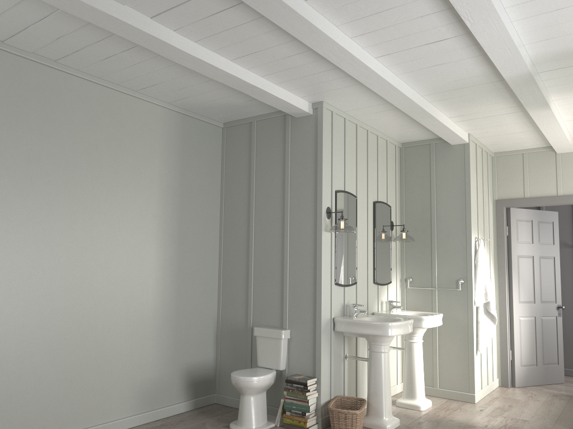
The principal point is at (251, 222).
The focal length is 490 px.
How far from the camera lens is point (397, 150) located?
559 cm

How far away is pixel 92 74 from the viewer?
3.83 metres

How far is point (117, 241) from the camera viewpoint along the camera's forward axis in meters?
3.99

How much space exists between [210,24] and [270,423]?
313 cm

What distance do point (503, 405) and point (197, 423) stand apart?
10.1 feet

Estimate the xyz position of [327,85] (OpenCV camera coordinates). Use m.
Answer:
(0.61, -1.09, 3.96)

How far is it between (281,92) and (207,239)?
63.4 inches

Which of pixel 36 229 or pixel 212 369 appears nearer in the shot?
pixel 36 229

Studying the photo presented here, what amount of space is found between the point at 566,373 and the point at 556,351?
734mm

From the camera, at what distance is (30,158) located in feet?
11.3

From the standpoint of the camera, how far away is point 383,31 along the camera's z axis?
3.04 m

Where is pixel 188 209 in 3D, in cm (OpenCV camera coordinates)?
(-59, -12, 462)

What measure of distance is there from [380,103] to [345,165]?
626mm

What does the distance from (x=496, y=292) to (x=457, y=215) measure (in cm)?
132

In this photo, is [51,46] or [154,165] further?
[154,165]

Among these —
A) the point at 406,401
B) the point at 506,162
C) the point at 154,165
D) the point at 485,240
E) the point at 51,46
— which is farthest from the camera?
the point at 506,162

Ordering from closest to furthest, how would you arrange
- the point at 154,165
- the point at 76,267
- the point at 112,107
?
1. the point at 76,267
2. the point at 112,107
3. the point at 154,165

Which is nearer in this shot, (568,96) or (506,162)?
(568,96)

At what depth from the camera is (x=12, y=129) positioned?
3353mm

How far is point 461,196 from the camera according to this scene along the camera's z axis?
17.2 ft

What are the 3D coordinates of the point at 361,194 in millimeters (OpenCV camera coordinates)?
(1074, -271, 4855)

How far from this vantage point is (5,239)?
328 centimetres

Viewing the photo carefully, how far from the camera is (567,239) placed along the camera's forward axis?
6.60 metres
